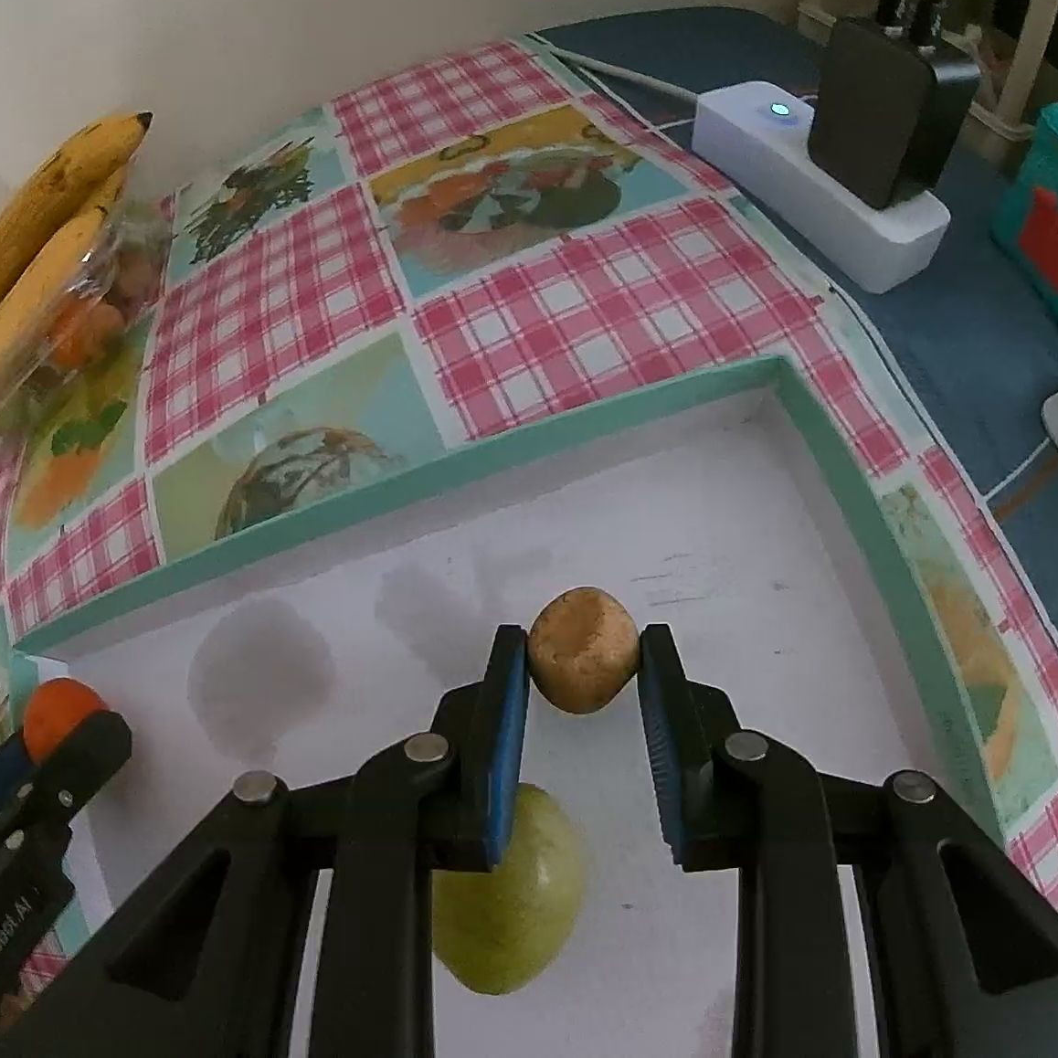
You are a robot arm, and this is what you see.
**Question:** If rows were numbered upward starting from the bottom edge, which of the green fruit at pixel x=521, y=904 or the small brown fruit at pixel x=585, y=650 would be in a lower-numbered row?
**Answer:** the green fruit

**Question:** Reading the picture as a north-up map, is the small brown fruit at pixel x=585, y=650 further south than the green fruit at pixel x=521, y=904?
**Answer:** no

